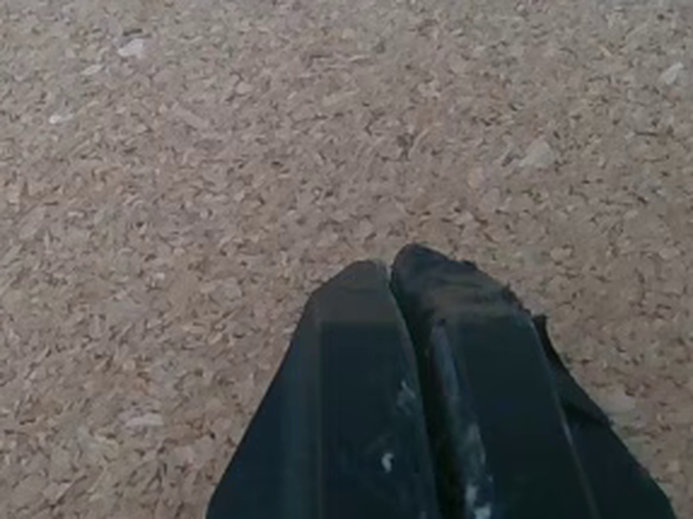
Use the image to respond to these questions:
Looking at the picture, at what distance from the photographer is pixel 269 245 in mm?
116

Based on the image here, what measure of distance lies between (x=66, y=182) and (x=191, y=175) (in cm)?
1.7

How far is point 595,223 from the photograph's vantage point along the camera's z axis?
115mm

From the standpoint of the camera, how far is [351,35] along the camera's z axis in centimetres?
14.0

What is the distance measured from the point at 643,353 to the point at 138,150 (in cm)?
6.9

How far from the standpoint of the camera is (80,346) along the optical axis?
0.353ft

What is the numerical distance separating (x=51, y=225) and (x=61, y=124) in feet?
0.061

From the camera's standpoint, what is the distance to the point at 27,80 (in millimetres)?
137

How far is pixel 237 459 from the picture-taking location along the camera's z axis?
0.077m

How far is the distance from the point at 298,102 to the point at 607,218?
4.5cm

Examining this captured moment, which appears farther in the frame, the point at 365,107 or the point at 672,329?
the point at 365,107

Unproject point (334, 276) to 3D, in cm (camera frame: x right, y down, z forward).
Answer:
(-0.1, 0.2, 10.4)

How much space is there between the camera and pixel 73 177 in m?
0.124

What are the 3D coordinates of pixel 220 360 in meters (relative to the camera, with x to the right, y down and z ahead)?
(-0.014, 0.011, 0.106)

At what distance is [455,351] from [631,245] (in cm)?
4.7

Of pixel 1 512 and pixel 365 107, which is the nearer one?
pixel 1 512

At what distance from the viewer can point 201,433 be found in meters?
0.100

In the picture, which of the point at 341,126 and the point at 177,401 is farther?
the point at 341,126

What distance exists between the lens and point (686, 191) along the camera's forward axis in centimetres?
11.8

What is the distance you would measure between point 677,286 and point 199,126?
65 mm

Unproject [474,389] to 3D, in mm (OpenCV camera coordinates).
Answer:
(9, 9, 69)
